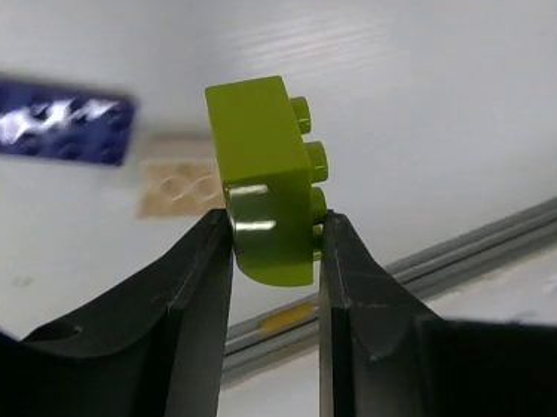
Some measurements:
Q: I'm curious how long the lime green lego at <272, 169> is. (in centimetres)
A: 5.3 centimetres
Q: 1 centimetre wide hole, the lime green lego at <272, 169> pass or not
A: No
